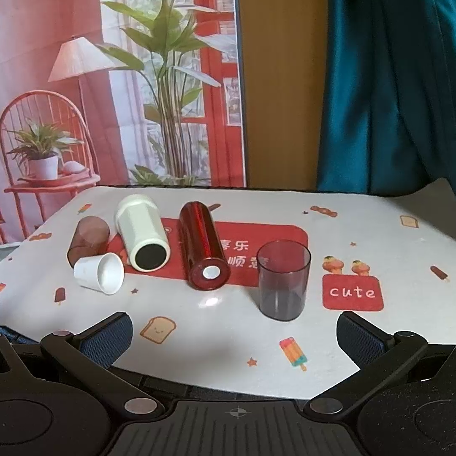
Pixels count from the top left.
- Tell me whether the small white cup seen at 102,272 is left or right of the dark translucent cup seen at 283,261 in the image.
- Left.
- Given a maximum jaw aperture of 2.9 cm, is the dark translucent cup seen at 283,261 too wide to be grasped between the jaws? Yes or no?
- Yes.
